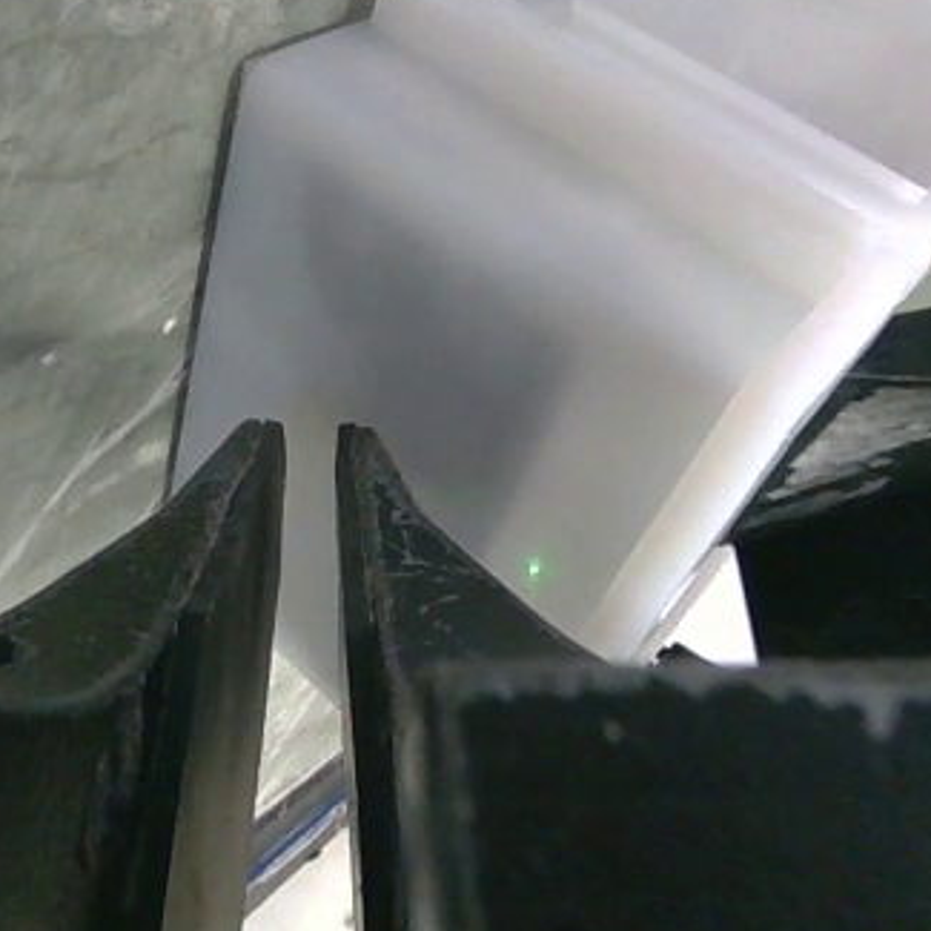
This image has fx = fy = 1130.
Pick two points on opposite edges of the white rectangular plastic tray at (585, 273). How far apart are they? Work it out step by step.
Real span ≈ 7.8 cm
Opposite edges: (304, 39), (801, 426)
Apparent span = √((801 - 304)² + (426 - 39)²) = 630 px
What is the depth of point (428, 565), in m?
0.10
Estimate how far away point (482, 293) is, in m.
0.13
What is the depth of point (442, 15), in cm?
14.5
